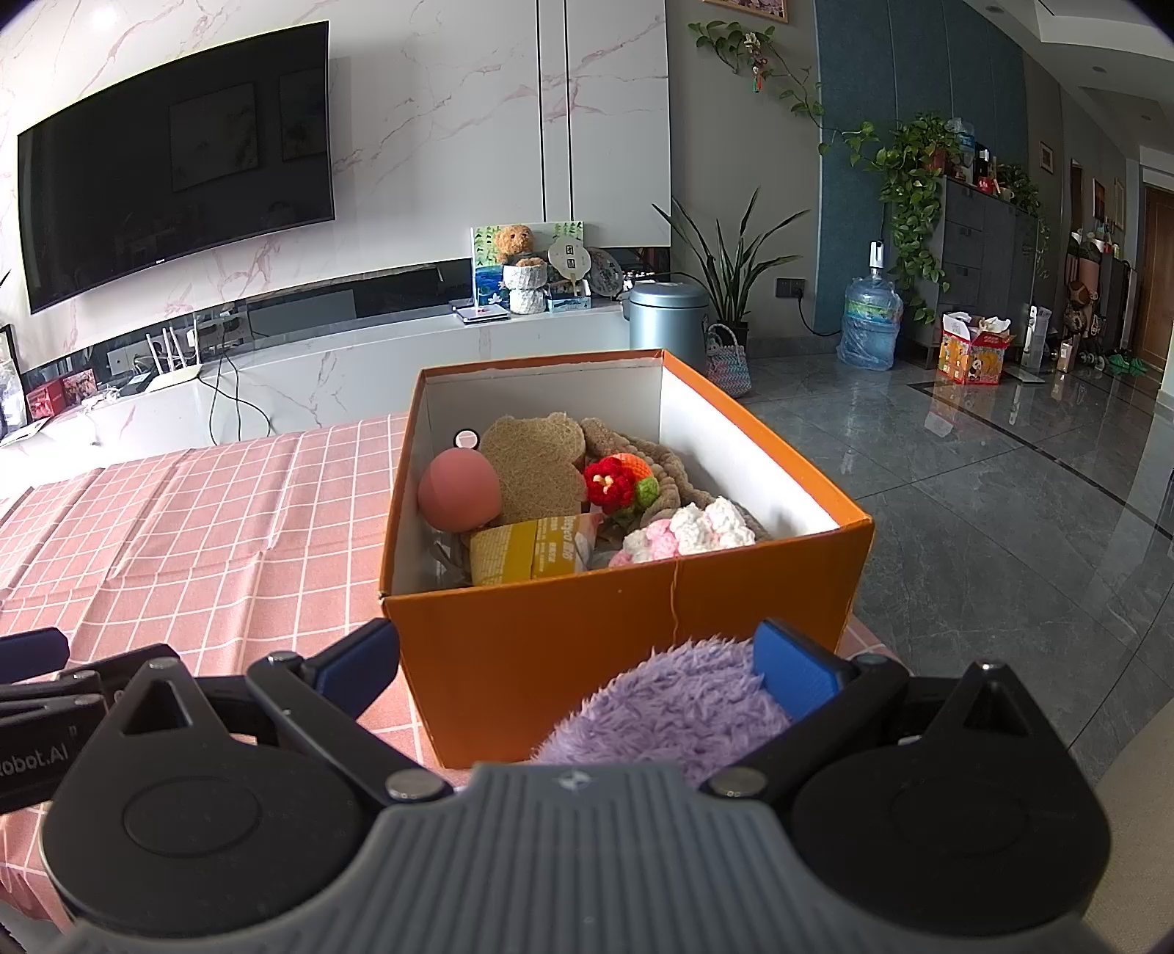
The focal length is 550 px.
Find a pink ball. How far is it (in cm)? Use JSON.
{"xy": [461, 489], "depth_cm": 32.0}
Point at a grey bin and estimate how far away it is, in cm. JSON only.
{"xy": [668, 316], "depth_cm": 152.2}
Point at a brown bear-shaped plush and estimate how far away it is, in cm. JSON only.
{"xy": [536, 470], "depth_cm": 37.1}
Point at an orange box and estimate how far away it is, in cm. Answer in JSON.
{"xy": [624, 646], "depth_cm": 22.0}
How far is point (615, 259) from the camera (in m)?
1.851
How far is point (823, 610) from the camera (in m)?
0.242
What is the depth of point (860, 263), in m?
2.138
